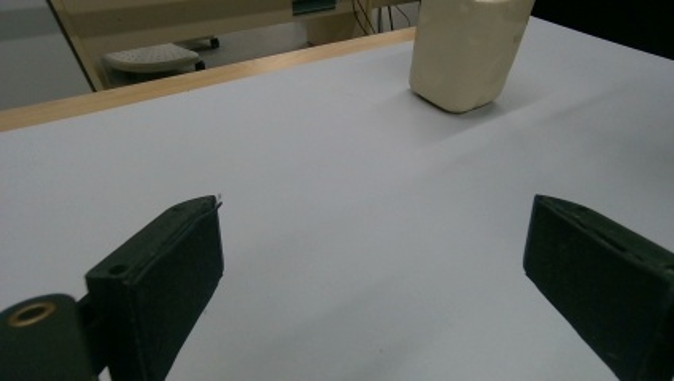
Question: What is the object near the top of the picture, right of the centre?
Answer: It is a cream-coloured container with rounded corners, only partly in view.

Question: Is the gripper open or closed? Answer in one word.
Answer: Open

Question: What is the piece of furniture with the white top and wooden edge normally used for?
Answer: It is normally used as a surface for working or putting things on.

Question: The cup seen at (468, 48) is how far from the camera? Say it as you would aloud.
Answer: Three hundred two millimetres

